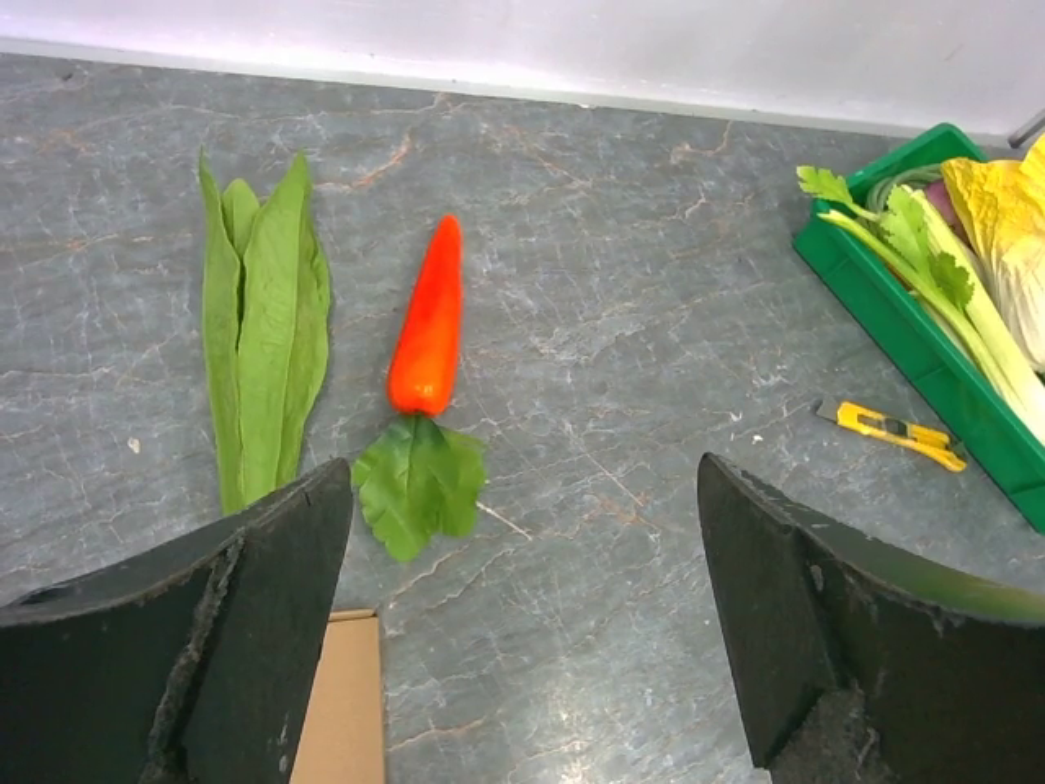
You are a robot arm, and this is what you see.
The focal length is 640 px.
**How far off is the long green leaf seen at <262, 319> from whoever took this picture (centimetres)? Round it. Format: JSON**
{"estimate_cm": 40}

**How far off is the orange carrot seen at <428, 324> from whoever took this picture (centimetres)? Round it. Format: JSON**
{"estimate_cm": 45}

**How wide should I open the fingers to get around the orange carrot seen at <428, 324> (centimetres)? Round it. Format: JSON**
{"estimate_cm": 4}

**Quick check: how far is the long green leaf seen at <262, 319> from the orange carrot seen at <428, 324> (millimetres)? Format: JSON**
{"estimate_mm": 108}

